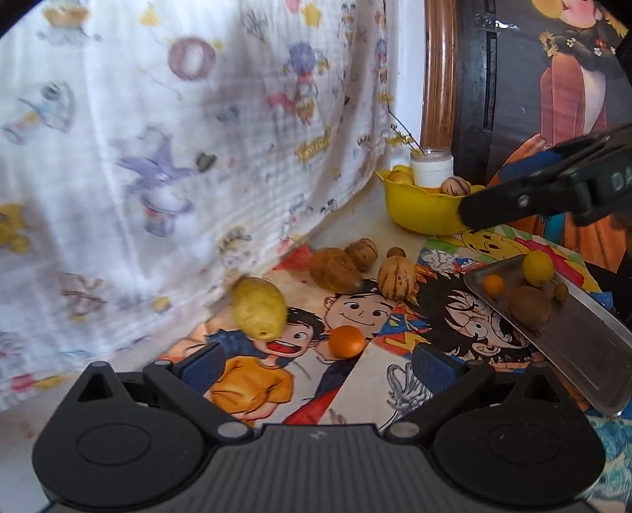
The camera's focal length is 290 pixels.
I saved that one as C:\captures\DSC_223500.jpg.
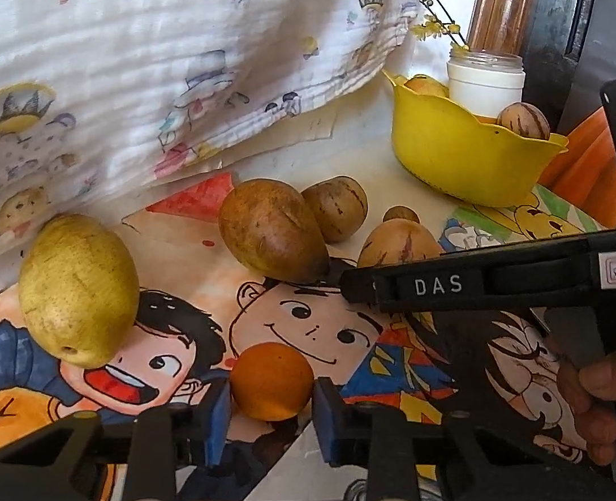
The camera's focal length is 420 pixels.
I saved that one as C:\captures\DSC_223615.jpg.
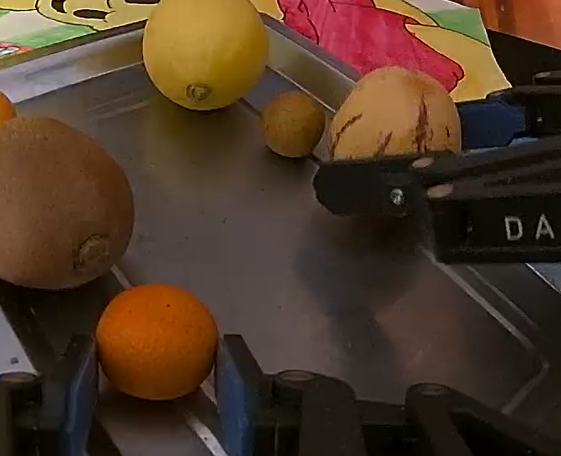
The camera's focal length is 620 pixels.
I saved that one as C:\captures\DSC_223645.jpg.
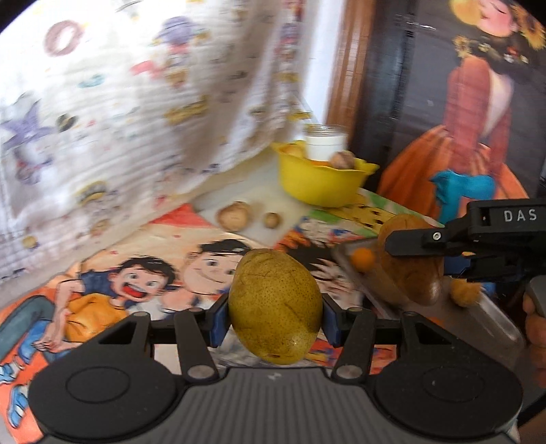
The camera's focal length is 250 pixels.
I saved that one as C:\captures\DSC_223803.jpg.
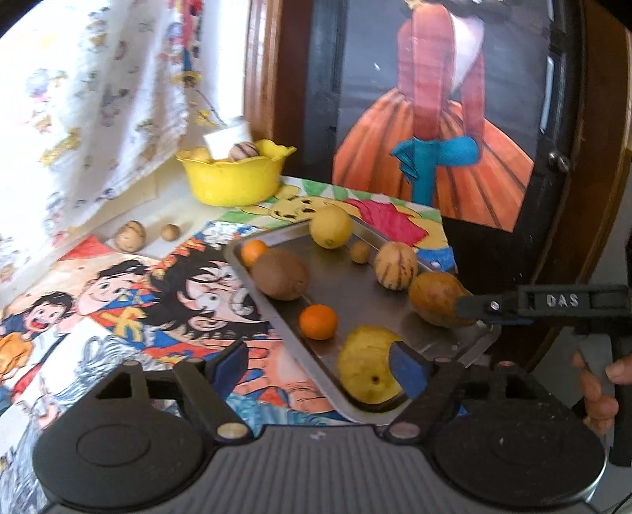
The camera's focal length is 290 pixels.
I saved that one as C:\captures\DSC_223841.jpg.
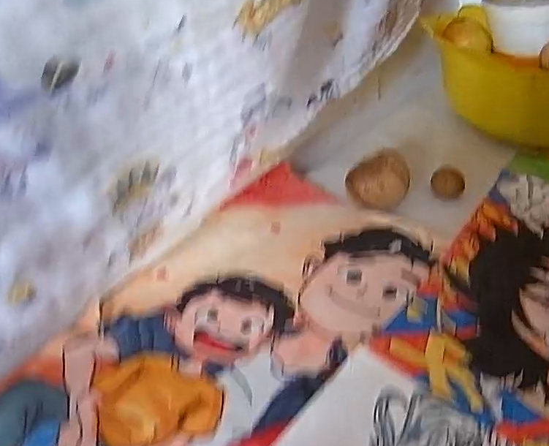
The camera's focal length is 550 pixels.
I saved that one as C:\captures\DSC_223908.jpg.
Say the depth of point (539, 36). 0.438 m
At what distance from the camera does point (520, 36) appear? 0.449 m
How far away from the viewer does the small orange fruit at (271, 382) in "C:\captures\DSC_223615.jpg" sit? 0.144 m
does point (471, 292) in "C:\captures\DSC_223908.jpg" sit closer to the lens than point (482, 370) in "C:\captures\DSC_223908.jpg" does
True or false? False
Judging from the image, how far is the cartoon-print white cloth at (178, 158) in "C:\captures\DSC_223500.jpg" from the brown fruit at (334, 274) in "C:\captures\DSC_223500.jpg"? 0.220 m
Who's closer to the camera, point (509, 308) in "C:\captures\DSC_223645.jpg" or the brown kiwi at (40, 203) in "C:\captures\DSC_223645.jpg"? The brown kiwi at (40, 203) in "C:\captures\DSC_223645.jpg"
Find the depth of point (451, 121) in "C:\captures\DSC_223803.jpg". 0.604 m
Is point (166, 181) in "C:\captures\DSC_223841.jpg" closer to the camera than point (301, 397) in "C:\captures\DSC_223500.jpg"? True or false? False
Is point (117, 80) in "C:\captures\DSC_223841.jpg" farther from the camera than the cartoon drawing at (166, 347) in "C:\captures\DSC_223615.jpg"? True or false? True
